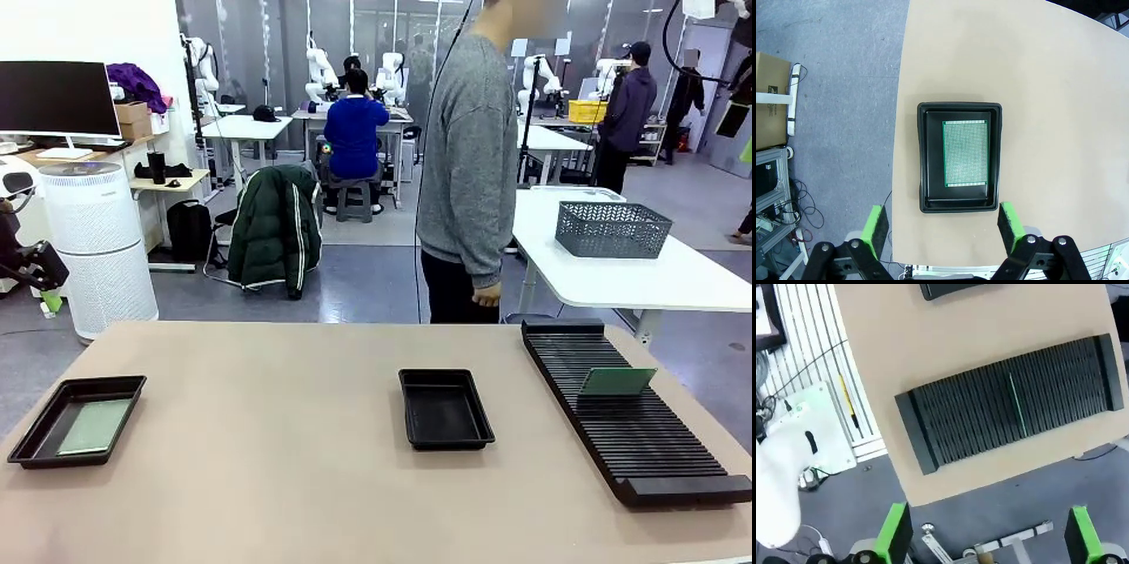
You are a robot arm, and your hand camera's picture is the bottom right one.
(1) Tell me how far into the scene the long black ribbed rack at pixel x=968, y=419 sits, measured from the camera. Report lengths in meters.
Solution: 0.609 meters
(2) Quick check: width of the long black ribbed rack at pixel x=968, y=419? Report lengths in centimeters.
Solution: 17.5 centimeters
